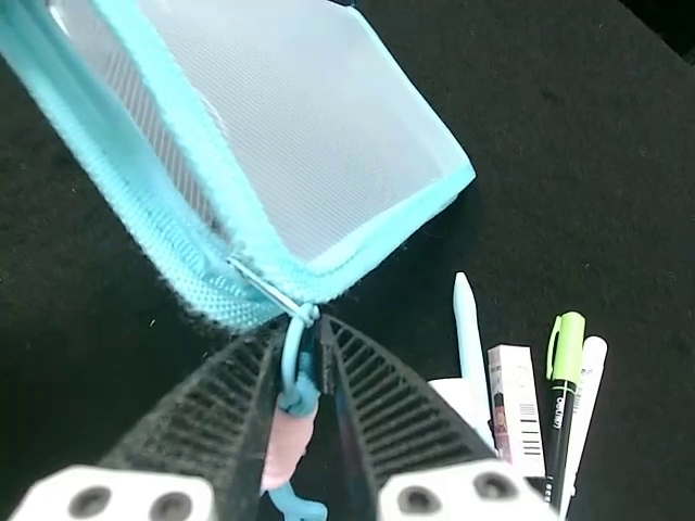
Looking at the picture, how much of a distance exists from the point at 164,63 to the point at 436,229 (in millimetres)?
185

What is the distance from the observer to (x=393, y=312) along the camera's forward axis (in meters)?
0.252

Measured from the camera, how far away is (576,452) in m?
0.245

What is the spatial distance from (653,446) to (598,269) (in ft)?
0.320

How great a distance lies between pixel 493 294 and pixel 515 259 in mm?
26

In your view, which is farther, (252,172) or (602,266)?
(602,266)

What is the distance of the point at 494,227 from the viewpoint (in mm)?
282

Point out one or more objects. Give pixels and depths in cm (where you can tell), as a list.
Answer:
- pull cord [291,375]
- small box [510,396]: 24.5 cm
- pale blue pen [469,330]: 25.5 cm

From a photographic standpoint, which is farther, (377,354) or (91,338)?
(91,338)

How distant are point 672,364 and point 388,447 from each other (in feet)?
0.865

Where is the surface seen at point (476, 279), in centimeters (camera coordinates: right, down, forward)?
(7.3, 1.4, 26.8)

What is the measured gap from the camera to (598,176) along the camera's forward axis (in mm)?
310

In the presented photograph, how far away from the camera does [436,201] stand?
229 millimetres

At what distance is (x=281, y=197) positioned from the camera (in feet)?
0.626

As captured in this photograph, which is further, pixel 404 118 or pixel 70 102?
pixel 404 118

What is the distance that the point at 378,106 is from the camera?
10.06 inches

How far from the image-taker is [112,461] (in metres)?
0.078

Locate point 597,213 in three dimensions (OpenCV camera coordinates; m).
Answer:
(0.155, -0.025, 0.300)
